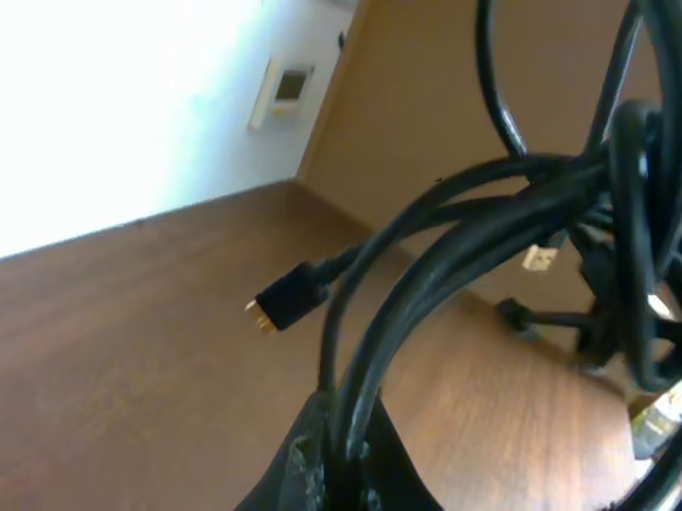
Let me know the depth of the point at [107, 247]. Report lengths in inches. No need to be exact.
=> The point at [107, 247] is at a depth of 24in.
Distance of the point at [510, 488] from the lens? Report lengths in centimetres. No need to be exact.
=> Seen from the camera, the point at [510, 488] lies at a depth of 54cm.
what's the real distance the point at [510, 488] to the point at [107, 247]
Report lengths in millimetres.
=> A straight line from the point at [510, 488] to the point at [107, 247] would be 596mm long.
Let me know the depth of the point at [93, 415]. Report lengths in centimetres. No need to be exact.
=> The distance between the lens and the point at [93, 415] is 42cm.
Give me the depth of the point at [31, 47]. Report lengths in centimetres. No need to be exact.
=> The estimated depth of the point at [31, 47] from the camera is 44cm.
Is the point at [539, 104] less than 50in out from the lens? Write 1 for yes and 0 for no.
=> 1
